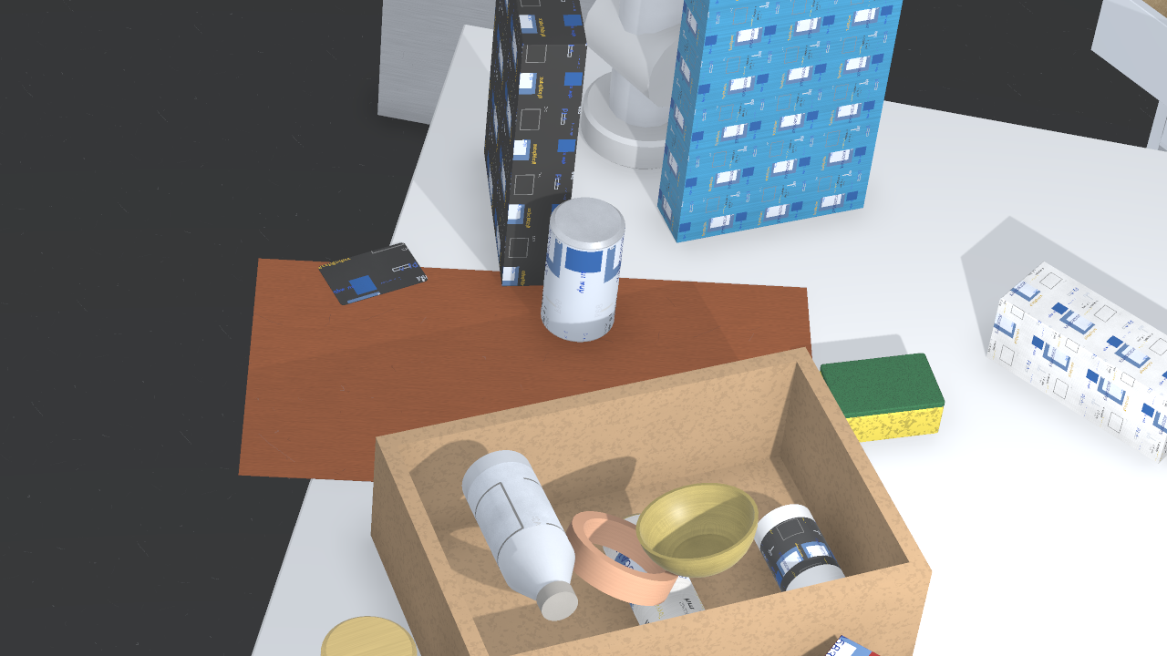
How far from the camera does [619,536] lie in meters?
2.67

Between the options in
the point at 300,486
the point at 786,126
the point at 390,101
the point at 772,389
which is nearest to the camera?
the point at 772,389

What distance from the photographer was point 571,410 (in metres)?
2.70

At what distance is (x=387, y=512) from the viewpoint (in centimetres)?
267.3

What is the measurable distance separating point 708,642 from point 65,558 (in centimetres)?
143.8

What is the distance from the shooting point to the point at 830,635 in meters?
2.62

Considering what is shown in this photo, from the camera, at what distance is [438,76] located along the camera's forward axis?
14.263 ft

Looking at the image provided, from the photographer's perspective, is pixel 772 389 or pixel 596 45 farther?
pixel 596 45

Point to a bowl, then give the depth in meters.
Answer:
(698, 528), 2.659 meters

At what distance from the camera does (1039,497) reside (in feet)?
9.31

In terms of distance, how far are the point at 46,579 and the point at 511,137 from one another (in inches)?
46.30

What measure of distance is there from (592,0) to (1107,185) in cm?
121.4

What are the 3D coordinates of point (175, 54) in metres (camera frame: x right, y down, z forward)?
(-0.555, -0.373, 4.474)

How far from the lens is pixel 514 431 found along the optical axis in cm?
269.7

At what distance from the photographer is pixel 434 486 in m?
2.71

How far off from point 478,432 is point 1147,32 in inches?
53.78

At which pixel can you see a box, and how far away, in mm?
(531, 127), 2836 mm

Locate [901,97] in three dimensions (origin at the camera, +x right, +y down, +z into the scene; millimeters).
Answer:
(438, -319, 4532)

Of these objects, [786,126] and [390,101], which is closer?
[786,126]
